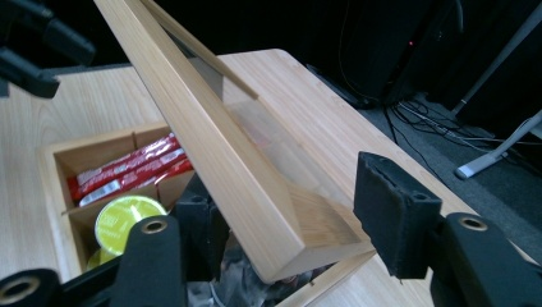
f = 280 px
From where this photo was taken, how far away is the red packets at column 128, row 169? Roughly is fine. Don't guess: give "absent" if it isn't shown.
11 inches
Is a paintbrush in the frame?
No
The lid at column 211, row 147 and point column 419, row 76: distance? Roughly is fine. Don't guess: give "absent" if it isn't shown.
78 inches
